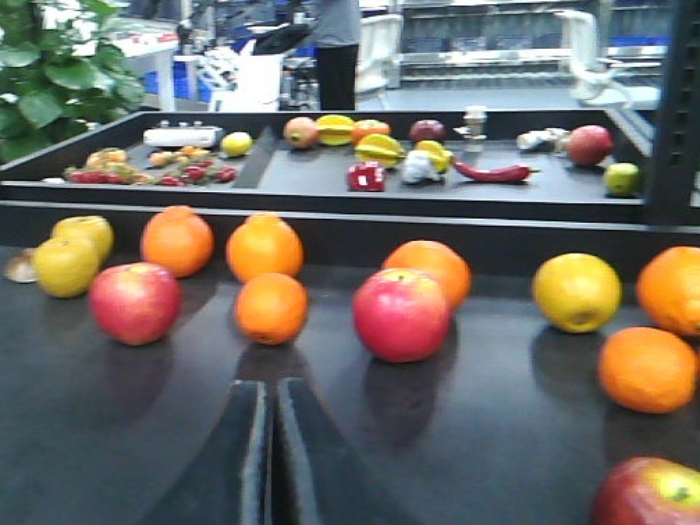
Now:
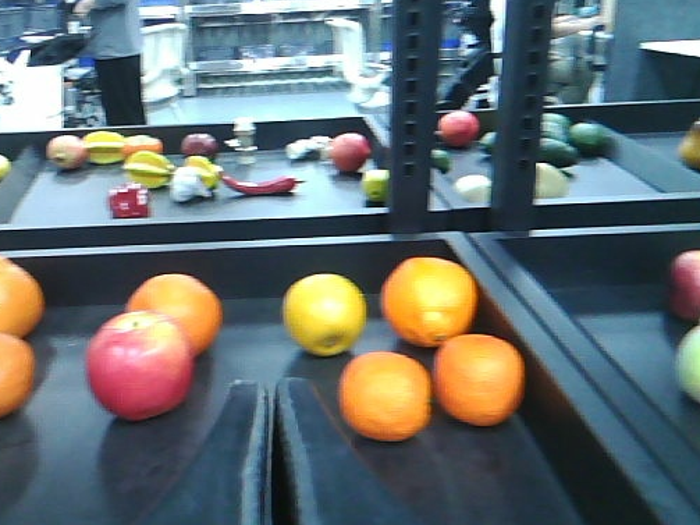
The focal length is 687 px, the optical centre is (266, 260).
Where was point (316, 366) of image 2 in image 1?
[564, 341]
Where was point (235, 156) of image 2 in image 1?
[463, 144]
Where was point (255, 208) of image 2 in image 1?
[488, 192]
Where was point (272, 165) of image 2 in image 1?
[500, 154]
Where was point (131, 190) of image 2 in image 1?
[369, 167]
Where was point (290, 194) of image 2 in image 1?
[522, 182]
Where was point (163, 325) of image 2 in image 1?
[426, 280]
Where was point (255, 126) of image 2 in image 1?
[486, 114]
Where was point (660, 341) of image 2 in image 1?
out of view
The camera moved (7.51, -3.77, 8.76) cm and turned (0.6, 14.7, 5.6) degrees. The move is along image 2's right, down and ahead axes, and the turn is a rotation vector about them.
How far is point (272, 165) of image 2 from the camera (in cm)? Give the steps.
In image 1: (500, 154)
Lens distortion: small
Corrected for the turn = (500, 154) rotated by (-0.6, -14.7, -5.6) degrees = (305, 154)
Shift in x = 305 - 272 = 33 px
Pixels from centre = 305 - 266 = 39 px
Depth = (focal length * move right - pixels from centre * move ahead) / shift = (687 * 7.51 - 39 * 8.76) / 33 = (5159.37 - 341.64) / 33 = 4817.73 / 33 = 146.0 cm
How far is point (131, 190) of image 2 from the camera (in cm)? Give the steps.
In image 1: (369, 167)
Lens distortion: small
Corrected for the turn = (369, 167) rotated by (-0.6, -14.7, -5.6) degrees = (183, 174)
Shift in x = 183 - 131 = 52 px
Pixels from centre = 183 - 266 = -83 px
Depth = (focal length * move right - pixels from centre * move ahead) / shift = (687 * 7.51 - (-83) * 8.76) / 52 = (5159.37 - (-727.08)) / 52 = 5886.45 / 52 = 113.2 cm
